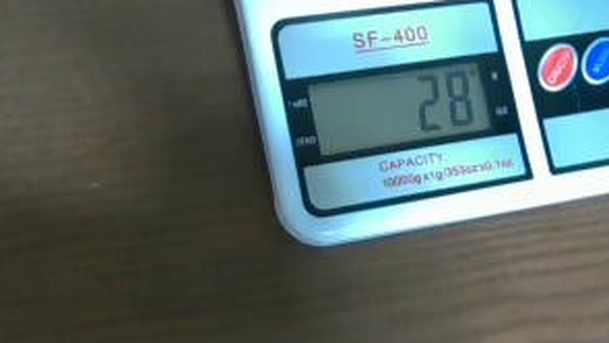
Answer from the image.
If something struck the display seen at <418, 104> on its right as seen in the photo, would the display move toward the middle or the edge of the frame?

the middle

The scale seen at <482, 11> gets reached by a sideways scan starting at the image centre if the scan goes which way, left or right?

right

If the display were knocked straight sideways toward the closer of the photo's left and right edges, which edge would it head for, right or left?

right

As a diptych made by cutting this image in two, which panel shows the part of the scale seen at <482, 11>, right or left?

right

